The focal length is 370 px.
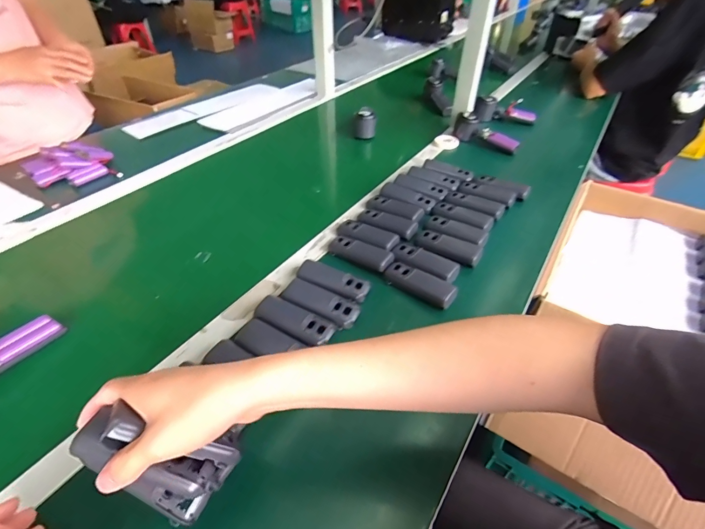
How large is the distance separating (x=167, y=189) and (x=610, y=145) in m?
1.348

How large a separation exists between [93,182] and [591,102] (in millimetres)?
1368

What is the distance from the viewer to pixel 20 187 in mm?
760

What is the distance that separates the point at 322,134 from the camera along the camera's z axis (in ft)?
3.874

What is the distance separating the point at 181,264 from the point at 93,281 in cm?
48.3

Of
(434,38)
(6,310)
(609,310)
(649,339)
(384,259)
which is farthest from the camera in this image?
(434,38)

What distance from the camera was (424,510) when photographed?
0.436 metres

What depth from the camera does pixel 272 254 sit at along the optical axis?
0.900 metres

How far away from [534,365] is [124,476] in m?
0.300

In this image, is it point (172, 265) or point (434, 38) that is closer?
point (172, 265)

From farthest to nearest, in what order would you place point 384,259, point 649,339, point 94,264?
point 94,264, point 384,259, point 649,339

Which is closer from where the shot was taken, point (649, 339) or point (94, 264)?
point (649, 339)

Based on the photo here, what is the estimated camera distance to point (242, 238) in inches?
33.97

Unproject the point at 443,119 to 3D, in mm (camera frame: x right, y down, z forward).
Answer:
(250, -402, 1021)

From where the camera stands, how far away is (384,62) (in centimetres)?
139.4

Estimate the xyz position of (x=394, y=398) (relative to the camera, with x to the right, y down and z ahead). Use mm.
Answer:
(32, 103, 283)

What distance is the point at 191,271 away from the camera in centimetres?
83.5

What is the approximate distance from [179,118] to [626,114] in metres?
1.326

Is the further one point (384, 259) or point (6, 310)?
point (6, 310)

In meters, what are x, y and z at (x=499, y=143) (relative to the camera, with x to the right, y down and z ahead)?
(0.345, -0.284, 0.864)

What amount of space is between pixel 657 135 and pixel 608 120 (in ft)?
0.588

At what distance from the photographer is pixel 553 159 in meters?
1.170

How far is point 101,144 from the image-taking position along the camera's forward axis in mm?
920
